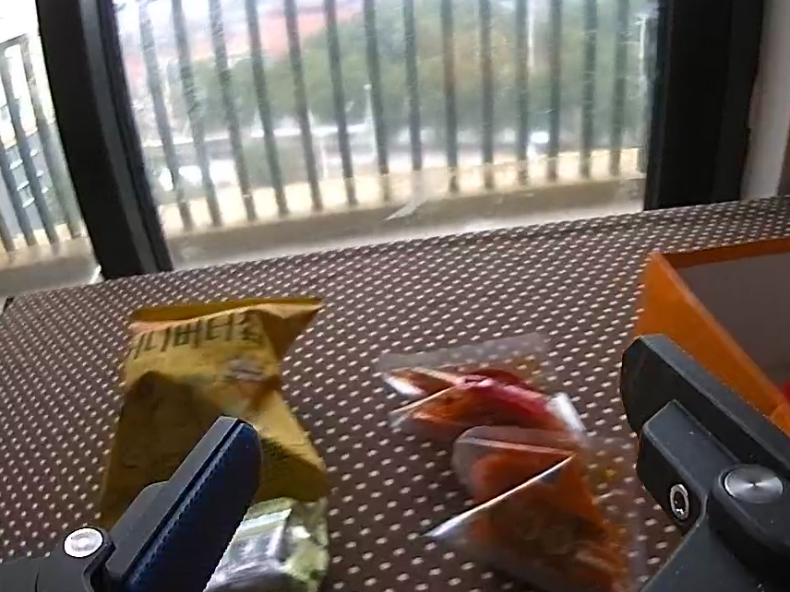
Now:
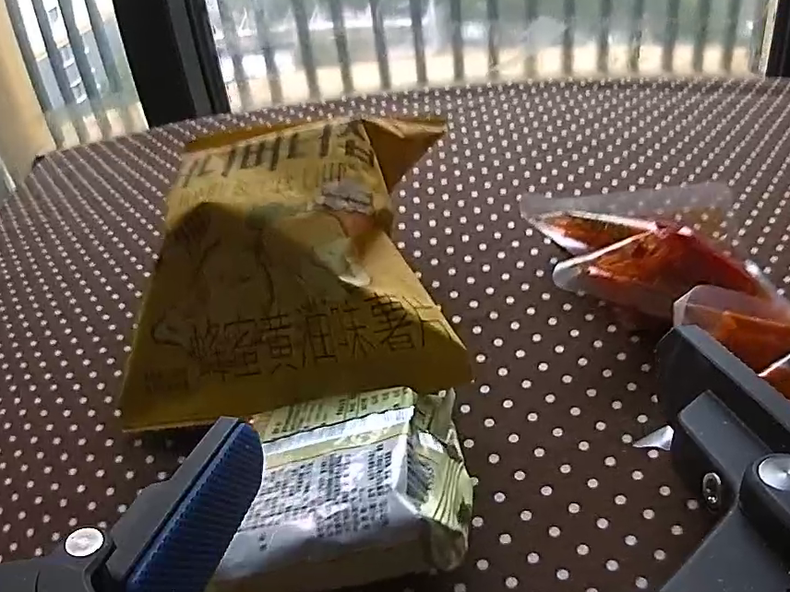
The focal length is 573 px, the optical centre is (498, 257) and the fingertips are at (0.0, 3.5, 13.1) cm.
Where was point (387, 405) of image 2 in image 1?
[273, 508]
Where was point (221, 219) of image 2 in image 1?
[161, 383]
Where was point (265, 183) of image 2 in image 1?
[190, 358]
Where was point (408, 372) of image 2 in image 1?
[290, 488]
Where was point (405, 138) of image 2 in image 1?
[288, 318]
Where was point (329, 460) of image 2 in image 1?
[236, 541]
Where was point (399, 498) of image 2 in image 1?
[272, 562]
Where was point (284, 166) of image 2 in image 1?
[203, 346]
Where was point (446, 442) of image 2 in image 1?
[313, 532]
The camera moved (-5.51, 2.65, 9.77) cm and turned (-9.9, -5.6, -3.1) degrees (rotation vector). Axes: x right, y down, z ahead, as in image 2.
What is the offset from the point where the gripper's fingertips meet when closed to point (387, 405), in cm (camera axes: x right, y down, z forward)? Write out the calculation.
Same point in image 1: (273, 508)
Lens distortion: too large to triangulate
Depth ~ 17.6 cm
Right of the camera ~ -3.5 cm
Down from the camera ~ 4.7 cm
Offset = (right, down, depth) - fingertips = (-3.5, 4.7, 17.6) - (0.0, 3.5, 13.1) = (-3.5, 1.2, 4.5) cm
Between the fingers? no
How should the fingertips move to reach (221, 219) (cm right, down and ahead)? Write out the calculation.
Same point in image 1: (161, 383)
Lens distortion: too large to triangulate
Depth ~ 20.5 cm
Right of the camera ~ -10.8 cm
Down from the camera ~ -1.5 cm
Offset = (right, down, depth) - fingertips = (-10.8, -1.5, 20.5) - (0.0, 3.5, 13.1) = (-10.8, -5.0, 7.4) cm
Between the fingers? no
